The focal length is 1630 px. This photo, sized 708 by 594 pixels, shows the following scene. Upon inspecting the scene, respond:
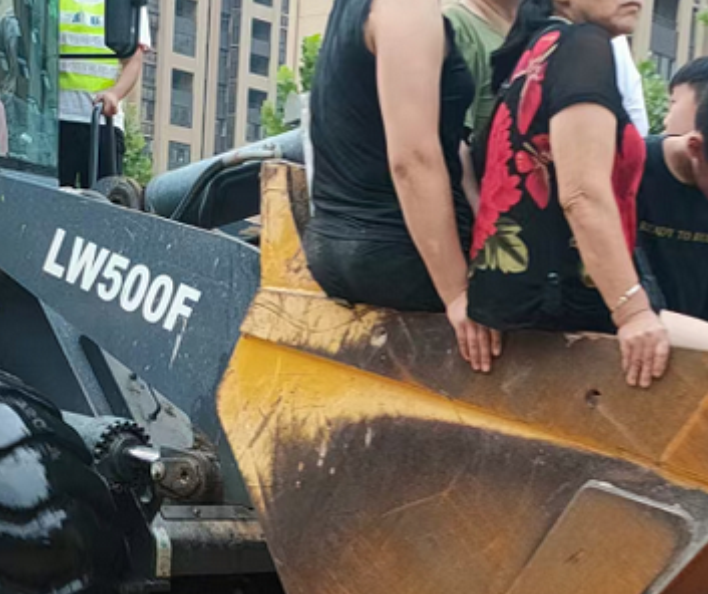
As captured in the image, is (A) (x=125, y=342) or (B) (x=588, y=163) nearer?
(B) (x=588, y=163)

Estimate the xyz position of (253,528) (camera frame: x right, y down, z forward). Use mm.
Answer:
(-256, 591, 4148)

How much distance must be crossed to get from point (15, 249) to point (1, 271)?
0.87 ft

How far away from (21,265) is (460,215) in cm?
176

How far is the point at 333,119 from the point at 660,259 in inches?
29.8

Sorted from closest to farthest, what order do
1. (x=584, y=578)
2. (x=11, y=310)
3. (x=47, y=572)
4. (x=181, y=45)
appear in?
(x=584, y=578), (x=47, y=572), (x=11, y=310), (x=181, y=45)

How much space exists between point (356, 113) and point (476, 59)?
0.28 meters

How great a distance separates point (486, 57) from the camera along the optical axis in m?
3.38

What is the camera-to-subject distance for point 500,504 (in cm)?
303

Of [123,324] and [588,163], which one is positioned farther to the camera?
[123,324]

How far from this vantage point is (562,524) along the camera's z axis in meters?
2.91

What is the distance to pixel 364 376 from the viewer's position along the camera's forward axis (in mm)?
3314

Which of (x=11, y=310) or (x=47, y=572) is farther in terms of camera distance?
(x=11, y=310)

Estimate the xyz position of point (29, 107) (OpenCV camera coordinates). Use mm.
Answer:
(-1175, -686, 5860)

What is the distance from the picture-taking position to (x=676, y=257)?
3.47 m

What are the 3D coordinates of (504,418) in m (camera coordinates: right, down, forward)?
(0.28, 0.23, 3.05)

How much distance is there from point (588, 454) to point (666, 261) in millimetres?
712

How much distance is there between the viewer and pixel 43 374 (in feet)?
15.5

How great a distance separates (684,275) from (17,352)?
2.14 m

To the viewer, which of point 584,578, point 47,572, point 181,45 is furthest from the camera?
point 181,45

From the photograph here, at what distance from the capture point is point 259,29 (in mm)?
58147

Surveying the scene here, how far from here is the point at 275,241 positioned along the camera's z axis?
3606mm

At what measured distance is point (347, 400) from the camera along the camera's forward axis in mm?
3339
